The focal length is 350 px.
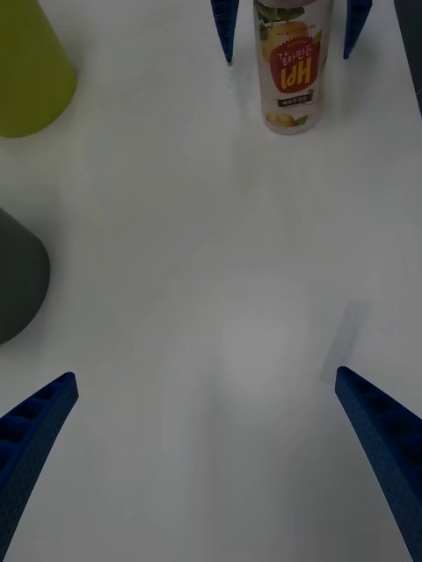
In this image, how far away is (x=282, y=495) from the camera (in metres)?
0.288

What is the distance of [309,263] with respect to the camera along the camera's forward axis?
0.349 metres

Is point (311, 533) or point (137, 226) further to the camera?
point (137, 226)

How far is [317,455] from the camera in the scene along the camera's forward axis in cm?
29.4

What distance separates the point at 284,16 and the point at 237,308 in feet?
0.825

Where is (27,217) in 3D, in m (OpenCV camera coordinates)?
(-0.237, -0.085, 0.447)

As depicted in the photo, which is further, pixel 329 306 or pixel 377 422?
pixel 329 306

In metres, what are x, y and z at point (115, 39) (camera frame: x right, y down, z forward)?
(-0.142, -0.367, 0.516)

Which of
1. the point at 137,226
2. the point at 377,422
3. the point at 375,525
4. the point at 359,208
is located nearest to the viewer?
the point at 377,422

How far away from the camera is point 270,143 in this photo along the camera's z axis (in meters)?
0.399

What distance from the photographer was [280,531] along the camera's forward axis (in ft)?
0.917

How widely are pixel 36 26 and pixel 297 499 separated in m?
0.574

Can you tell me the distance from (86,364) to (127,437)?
0.089 metres

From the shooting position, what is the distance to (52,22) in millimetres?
552

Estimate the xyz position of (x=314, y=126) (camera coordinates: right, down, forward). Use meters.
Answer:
(0.119, -0.178, 0.392)

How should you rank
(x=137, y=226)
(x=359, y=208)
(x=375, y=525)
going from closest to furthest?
(x=375, y=525) → (x=359, y=208) → (x=137, y=226)

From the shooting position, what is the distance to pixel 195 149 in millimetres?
422

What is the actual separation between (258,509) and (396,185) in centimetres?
33.6

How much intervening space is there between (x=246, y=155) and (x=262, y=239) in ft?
0.354

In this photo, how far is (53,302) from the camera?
40.1cm

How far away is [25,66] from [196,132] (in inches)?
8.71

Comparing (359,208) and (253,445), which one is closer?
(253,445)

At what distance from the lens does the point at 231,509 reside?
292 mm
